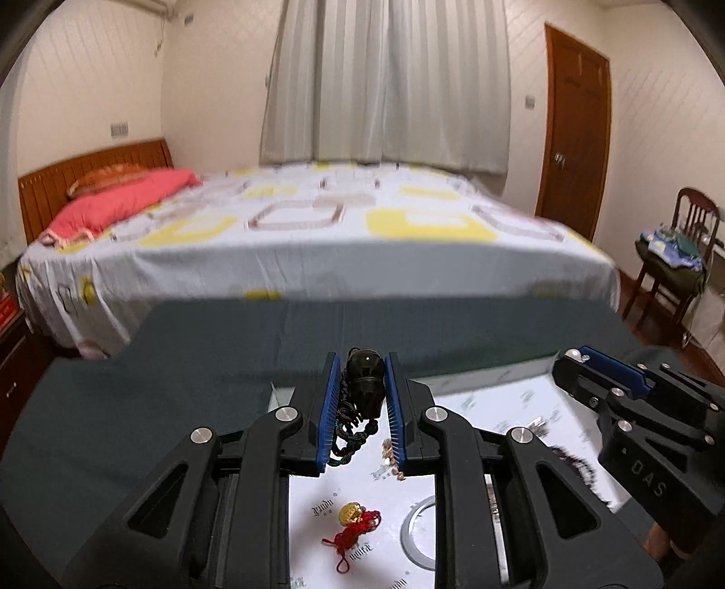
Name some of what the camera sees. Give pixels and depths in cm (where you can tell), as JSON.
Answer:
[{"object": "dark pendant", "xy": [364, 378], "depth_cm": 11.0}, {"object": "counter", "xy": [135, 430]}]

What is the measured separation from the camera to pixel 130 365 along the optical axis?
0.275 meters

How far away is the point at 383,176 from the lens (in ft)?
3.946

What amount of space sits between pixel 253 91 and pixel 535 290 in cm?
194.5

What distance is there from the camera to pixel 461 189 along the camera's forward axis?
1.093 m

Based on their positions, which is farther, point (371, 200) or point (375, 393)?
point (371, 200)

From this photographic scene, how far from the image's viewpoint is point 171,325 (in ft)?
1.242

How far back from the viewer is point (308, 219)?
595 millimetres

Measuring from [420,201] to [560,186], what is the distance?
1828 millimetres

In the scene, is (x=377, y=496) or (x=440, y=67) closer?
(x=377, y=496)

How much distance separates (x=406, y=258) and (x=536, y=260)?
26.5 centimetres

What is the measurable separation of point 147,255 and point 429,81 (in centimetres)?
173.7

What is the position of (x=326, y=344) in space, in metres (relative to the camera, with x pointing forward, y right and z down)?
(0.369, -0.050, 0.070)

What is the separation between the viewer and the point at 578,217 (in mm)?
1852

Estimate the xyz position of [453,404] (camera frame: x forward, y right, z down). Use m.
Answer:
(0.261, 0.093, 0.115)

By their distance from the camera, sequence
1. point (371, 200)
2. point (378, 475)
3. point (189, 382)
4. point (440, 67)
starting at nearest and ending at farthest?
point (378, 475)
point (189, 382)
point (371, 200)
point (440, 67)

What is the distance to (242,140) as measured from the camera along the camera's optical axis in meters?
1.573

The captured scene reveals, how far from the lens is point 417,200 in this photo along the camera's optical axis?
0.759m
